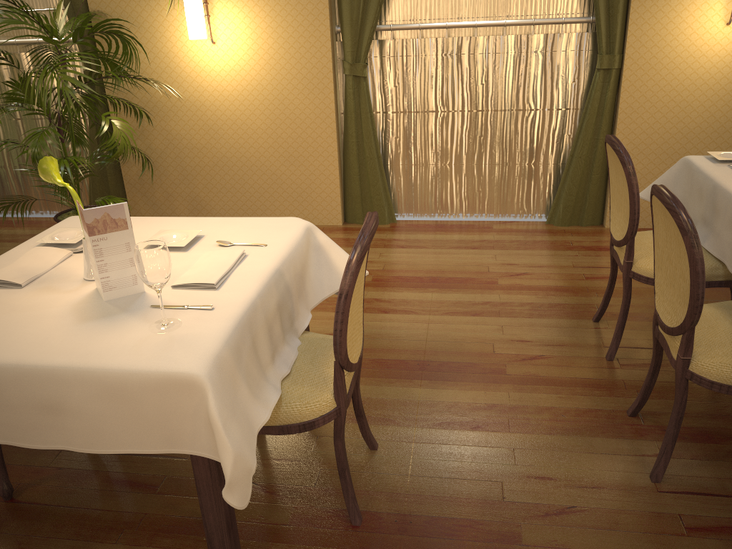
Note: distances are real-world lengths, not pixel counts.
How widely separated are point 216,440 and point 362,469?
35.6 inches

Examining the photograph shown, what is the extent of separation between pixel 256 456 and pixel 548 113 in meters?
3.10

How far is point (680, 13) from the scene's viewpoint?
148 inches

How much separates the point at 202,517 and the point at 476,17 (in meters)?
3.59

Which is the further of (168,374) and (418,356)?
(418,356)

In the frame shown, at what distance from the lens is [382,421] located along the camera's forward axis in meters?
2.48

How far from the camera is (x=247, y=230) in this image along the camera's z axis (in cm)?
233

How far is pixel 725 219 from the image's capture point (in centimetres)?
250

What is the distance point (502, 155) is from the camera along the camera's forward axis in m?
4.44

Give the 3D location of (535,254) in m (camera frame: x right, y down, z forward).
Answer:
(1.06, -0.12, 3.96)

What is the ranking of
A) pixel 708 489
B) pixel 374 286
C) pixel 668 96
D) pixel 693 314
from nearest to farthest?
pixel 693 314 → pixel 708 489 → pixel 374 286 → pixel 668 96

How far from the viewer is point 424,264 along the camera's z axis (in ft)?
12.8

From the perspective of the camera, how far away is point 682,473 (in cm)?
214

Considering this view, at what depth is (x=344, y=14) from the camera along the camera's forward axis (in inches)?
161

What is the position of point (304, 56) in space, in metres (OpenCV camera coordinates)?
(-0.41, -1.44, 4.19)

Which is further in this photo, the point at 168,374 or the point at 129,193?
the point at 129,193

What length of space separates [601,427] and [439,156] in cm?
257

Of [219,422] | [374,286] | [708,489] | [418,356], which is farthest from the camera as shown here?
[374,286]

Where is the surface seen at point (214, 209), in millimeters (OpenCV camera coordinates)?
(-1130, -489, 4738)

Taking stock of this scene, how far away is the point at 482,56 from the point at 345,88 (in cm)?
93

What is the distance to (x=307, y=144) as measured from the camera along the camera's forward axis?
4428 mm

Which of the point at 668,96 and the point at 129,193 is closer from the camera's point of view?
the point at 668,96

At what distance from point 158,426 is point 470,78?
11.2 ft
